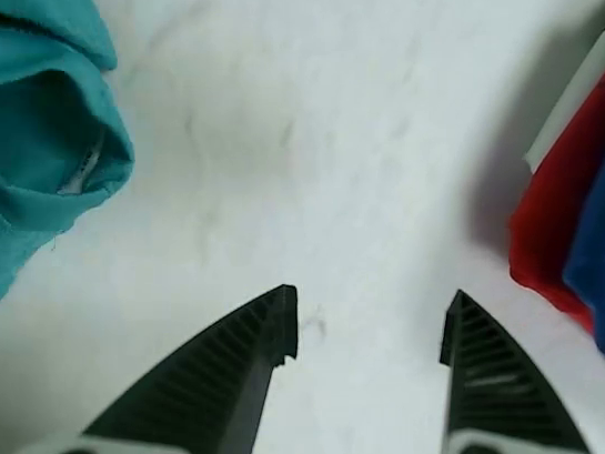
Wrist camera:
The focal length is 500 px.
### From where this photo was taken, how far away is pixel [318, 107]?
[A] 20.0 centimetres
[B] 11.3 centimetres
[A] 20.0 centimetres

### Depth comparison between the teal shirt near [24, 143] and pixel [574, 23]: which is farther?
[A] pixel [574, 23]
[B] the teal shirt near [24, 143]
[A] pixel [574, 23]

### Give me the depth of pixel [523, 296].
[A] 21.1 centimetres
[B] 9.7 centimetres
[A] 21.1 centimetres

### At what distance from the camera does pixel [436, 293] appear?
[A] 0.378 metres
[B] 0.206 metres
[B] 0.206 metres

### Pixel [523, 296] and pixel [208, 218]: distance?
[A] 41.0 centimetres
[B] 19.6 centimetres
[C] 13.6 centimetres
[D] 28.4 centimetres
[C] 13.6 centimetres

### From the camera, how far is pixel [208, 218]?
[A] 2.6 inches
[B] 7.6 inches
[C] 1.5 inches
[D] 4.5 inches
[B] 7.6 inches

